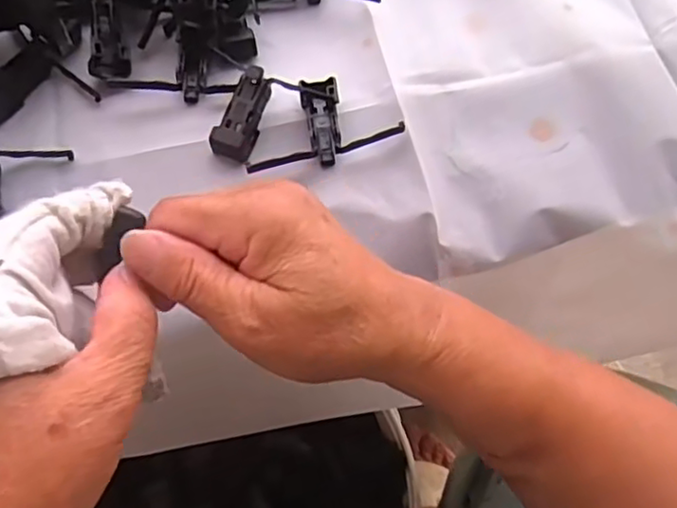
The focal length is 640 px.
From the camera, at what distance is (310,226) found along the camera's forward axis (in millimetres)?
227

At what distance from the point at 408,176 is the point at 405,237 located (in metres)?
0.03

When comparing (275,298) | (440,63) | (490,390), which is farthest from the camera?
(440,63)

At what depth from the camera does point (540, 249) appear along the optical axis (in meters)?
0.33

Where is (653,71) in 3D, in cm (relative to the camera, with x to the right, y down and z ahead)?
(18.0, -10.4, 36.3)

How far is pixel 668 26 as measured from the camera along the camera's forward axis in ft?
1.24

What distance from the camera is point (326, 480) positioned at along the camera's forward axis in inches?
18.70

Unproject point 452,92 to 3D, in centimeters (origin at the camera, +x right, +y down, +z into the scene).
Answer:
(6.5, -9.2, 36.0)

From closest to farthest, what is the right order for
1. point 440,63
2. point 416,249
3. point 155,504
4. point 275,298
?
1. point 275,298
2. point 416,249
3. point 440,63
4. point 155,504

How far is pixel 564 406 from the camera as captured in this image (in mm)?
253

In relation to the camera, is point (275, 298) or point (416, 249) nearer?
point (275, 298)

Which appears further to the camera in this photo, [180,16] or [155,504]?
[155,504]

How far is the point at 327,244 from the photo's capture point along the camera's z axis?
22.7 centimetres

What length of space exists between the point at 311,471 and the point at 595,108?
31.7cm

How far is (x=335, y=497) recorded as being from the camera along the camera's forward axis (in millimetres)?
472

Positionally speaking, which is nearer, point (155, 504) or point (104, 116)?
point (104, 116)

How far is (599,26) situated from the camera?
376 mm

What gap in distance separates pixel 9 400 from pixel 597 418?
8.44 inches

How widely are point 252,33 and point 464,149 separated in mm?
136

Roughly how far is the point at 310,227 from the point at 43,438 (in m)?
0.11

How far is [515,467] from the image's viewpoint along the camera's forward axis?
10.65 inches

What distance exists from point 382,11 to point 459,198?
0.404 feet

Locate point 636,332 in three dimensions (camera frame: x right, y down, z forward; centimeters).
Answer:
(15.8, 4.2, 33.8)
